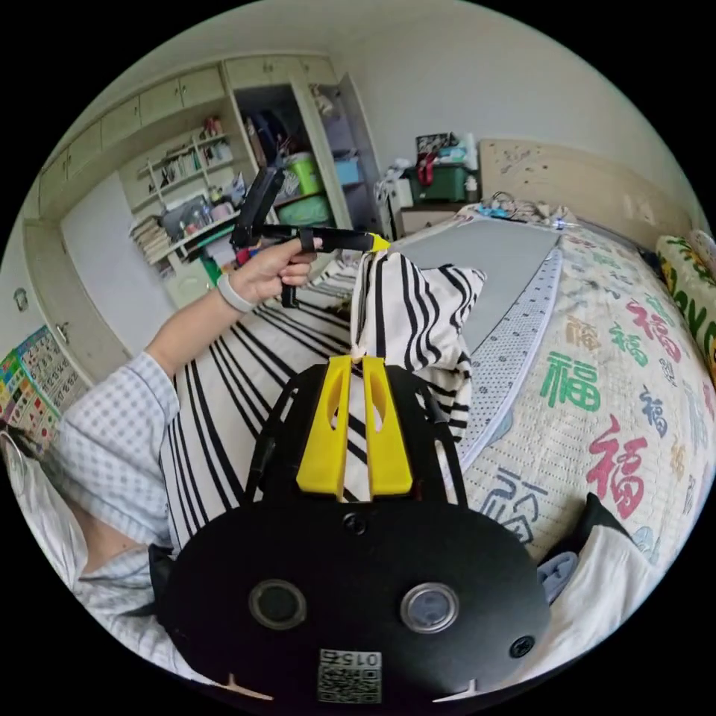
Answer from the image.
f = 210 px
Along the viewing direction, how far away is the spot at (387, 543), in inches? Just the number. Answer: 1.5
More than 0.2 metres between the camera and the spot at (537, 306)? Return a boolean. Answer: True
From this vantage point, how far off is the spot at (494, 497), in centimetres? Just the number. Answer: 16.7
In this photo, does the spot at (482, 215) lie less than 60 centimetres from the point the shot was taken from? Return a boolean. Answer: False
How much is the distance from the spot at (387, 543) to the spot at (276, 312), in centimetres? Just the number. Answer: 58.8
